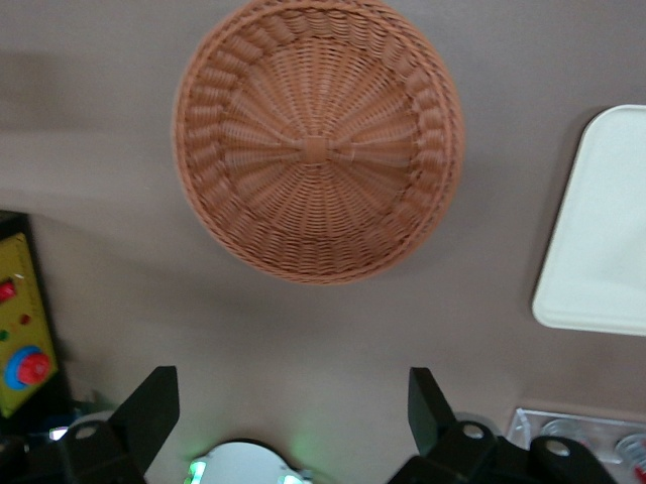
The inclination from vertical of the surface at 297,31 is 31°.
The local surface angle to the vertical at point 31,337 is 0°.
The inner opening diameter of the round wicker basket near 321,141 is 0.274 meters.
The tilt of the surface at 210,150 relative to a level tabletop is 56°.
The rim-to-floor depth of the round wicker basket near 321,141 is 0.047 meters.
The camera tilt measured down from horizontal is 66°.
